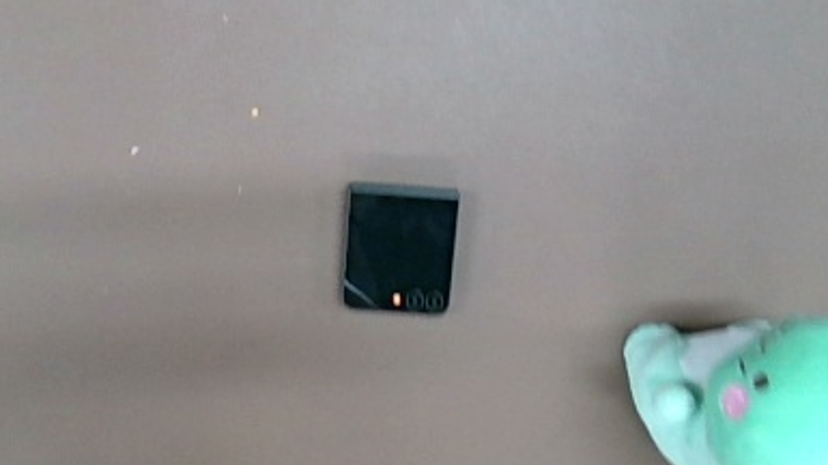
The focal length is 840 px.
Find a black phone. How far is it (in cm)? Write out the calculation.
Pixel: (398, 248)
Edges: (395, 310), (404, 187)
Apparent span = √((404 - 395)² + (310 - 187)²) = 123 px
Actual span ≈ 8.2 cm
Distance = focal length · actual span / apparent span = 840 · 8.2 / 123 = 56.0 cm
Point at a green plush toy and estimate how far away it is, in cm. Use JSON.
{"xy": [790, 438], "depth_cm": 40.4}
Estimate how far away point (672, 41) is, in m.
0.521
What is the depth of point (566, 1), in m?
0.517
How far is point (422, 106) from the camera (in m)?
0.533
